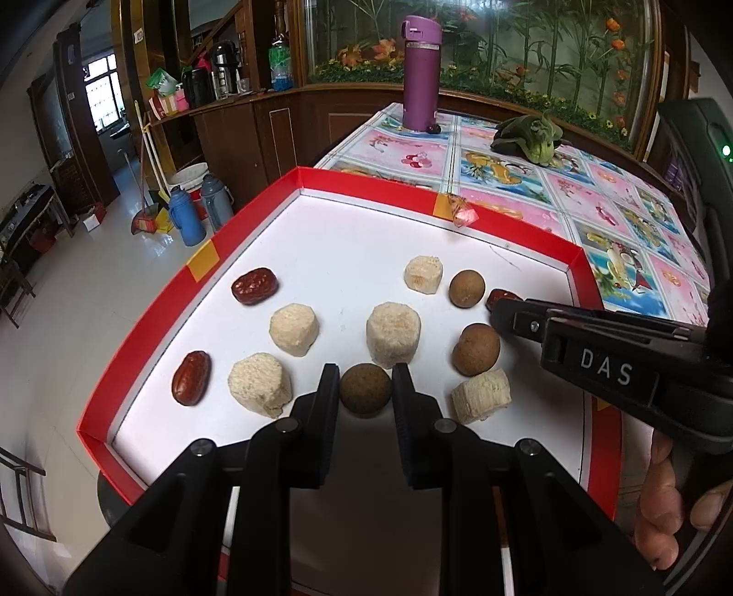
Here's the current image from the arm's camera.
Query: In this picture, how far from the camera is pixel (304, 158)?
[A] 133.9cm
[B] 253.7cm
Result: [A]
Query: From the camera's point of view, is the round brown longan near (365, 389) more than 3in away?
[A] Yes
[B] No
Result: [A]
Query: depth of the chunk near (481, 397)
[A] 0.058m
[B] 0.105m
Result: [B]
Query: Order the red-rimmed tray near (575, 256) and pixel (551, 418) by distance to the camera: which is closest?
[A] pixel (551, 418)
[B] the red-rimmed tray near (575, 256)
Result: [A]
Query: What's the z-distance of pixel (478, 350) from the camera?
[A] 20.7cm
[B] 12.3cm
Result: [B]
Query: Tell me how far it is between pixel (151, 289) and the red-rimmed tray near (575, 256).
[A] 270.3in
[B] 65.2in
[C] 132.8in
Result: [B]
